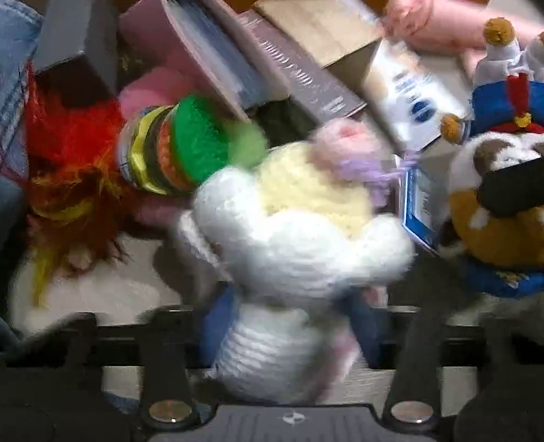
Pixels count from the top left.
Q: Estimate the true distance between the spot at pixel (x=291, y=255) and pixel (x=317, y=348). Give it in centimetres. Tell me briefly.
A: I get 3.3 cm.
Q: Find the distance between pixel (x=539, y=273) and the camera. Give it in centimetres. Tell me briefly.
A: Roughly 16.0 cm.
Q: What distance is pixel (x=113, y=285) from the camera at (centimetres)? Tell me briefly.
A: 21.5 cm, roughly.
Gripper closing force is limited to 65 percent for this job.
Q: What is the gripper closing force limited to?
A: The gripper closing force is limited to 65 percent.
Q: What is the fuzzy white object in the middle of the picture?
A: It is a soft, knitted-looking white toy.
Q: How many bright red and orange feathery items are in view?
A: There is one bright red and orange feathery item.
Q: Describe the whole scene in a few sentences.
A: A cluttered pile of soft toys and small boxes lies on a pale surface, seen from above. A fuzzy white knitted-looking toy is in the middle, with a feathery red item to the left and another plush toy to the right. Dark gripper parts show along the bottom edge.
Q: How far away from the viewer does the spot at pixel (x=291, y=255) sit (centimetres)? Tell me briefly.
A: Around 12.6 cm.
